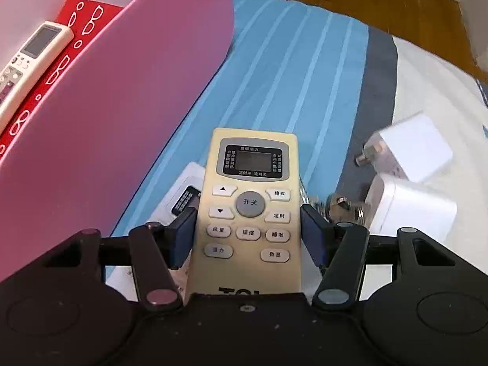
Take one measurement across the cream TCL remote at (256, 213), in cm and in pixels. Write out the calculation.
True size ≈ 4.6 cm
Opposite edges: (198, 213), (299, 213)
Size in pixels = 299 - 198 = 101 px
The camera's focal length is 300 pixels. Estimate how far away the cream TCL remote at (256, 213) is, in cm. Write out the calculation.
Distance = focal length × true size / size in pixels = 300 × 4.6 / 101 = 13.7 cm
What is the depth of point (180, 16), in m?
0.155
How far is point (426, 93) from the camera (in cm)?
24.8
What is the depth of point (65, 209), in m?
0.127
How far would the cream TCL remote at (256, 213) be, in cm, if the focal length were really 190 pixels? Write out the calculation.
Distance = focal length × true size / size in pixels = 190 × 4.6 / 101 = 8.7 cm
